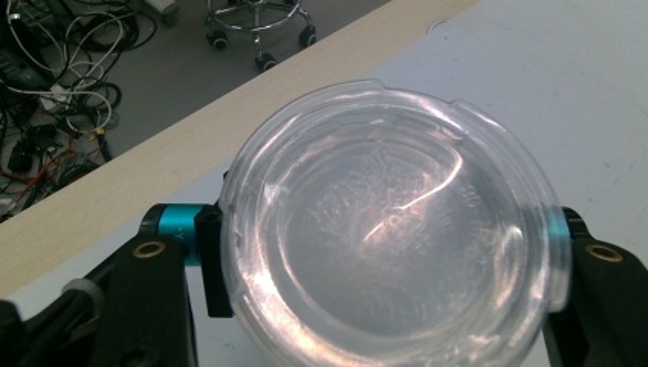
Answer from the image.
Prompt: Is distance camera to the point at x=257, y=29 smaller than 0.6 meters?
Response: no

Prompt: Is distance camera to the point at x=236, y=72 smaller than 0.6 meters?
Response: no

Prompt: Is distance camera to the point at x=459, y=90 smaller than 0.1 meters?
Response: no

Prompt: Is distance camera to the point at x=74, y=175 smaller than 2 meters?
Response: yes

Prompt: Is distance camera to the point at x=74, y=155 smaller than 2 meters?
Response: yes

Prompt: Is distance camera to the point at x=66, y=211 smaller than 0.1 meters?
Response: no

